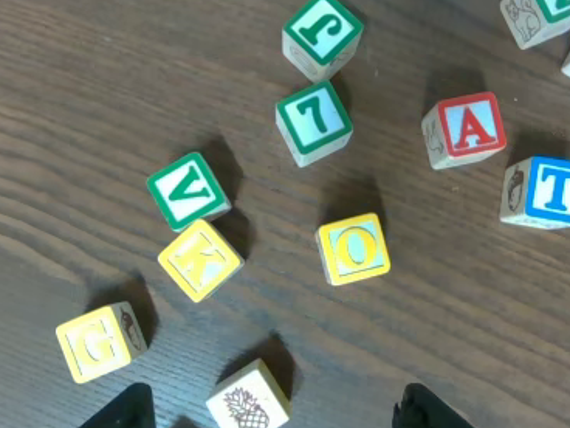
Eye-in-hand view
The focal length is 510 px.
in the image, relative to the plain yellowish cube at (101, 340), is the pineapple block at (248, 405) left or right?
right

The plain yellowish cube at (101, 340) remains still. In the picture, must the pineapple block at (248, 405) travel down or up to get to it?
up

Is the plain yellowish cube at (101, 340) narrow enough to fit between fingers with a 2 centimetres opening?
no

